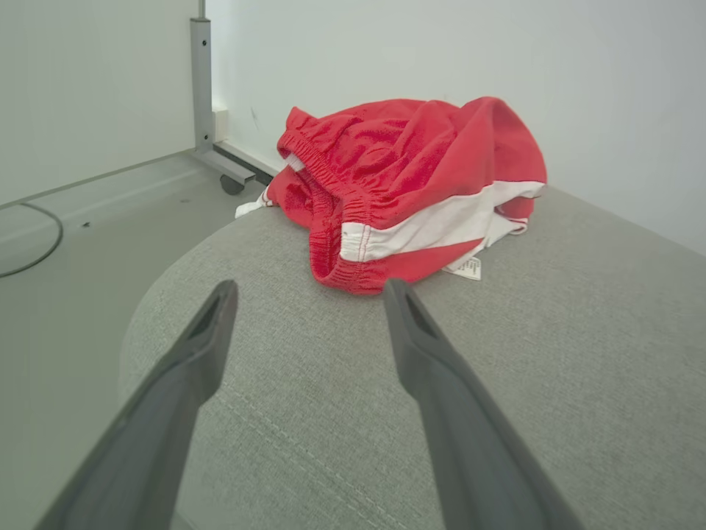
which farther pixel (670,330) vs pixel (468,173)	Pixel (670,330).
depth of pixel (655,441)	22.3 centimetres.
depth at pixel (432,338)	8.6 centimetres.
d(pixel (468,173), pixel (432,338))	19.6 centimetres.
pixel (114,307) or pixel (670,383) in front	Pixel (670,383).
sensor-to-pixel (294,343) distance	23.1 centimetres.
